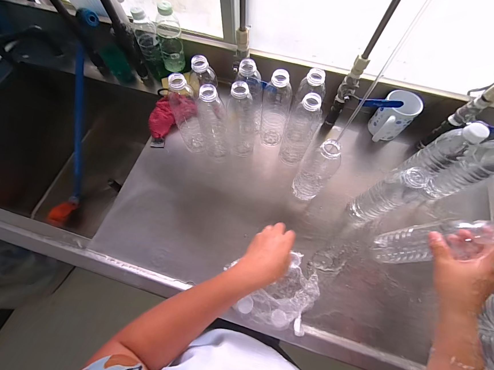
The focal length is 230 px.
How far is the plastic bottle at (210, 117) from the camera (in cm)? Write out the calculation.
Edges: (209, 84), (215, 158)
True size ≈ 16.8 cm
Apparent size = √((215 − 209)² + (158 − 84)²) = 74 px
Depth = focal length × true size / apparent size = 230 × 16.8 / 74 = 52.2 cm
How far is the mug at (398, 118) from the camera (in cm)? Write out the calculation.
Edges: (416, 94), (372, 140)
True size ≈ 15.6 cm
Apparent size = √((416 − 372)² + (140 − 94)²) = 64 px
Depth = focal length × true size / apparent size = 230 × 15.6 / 64 = 56.1 cm
